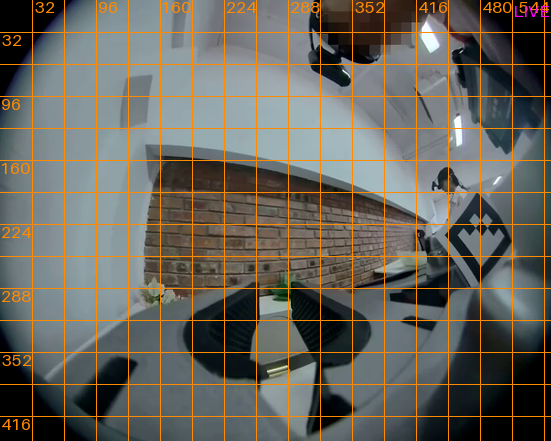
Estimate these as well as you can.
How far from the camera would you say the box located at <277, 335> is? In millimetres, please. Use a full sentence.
The camera is separated from the box located at <277, 335> by 243 mm.

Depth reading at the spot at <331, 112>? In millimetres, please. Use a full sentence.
The camera is separated from the spot at <331, 112> by 1012 mm.

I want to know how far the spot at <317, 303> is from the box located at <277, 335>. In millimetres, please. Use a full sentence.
The real-world distance between the spot at <317, 303> and the box located at <277, 335> is approximately 281 mm.

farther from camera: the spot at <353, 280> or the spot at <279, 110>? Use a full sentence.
Depth comparison of the spot at <353, 280> and the spot at <279, 110>: the farther is the spot at <353, 280>.

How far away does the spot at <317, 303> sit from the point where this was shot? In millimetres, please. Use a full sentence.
The z-distance from the camera to the spot at <317, 303> is 69 mm.

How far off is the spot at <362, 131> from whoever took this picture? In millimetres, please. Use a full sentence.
The range from the camera to the spot at <362, 131> is 1237 mm.

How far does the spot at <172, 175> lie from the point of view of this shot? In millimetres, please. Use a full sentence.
The spot at <172, 175> appears at a camera distance of 529 mm.

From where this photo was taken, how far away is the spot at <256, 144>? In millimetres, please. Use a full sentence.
Measured from the camera, the spot at <256, 144> is 583 mm away.

